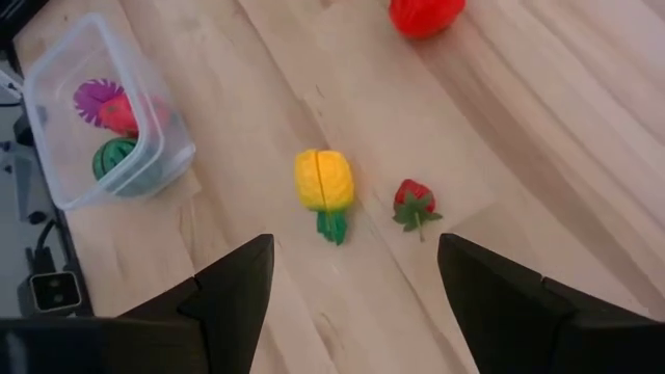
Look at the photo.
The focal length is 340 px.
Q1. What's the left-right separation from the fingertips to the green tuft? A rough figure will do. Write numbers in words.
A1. left by nine millimetres

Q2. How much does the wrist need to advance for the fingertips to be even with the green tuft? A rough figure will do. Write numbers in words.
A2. one hundred fifty-three millimetres

